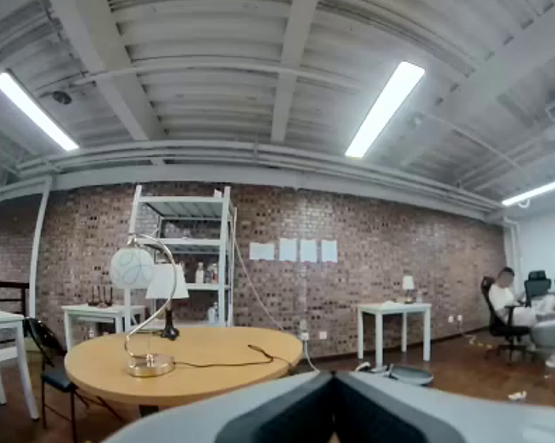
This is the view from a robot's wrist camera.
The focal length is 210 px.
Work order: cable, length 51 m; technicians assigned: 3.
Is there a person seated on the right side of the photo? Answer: Yes, there is.
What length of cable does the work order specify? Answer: 51 m
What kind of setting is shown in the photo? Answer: The photo shows an indoor room resembling an office or workshop.
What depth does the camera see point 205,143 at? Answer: 2.20 m
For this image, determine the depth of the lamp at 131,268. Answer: 0.49 m
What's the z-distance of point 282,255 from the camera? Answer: 2.40 m
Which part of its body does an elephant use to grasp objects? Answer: An elephant uses its trunk to grasp objects.
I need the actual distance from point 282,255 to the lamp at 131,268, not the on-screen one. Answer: 1.98 m
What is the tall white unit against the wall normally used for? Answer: Storing items on shelves.
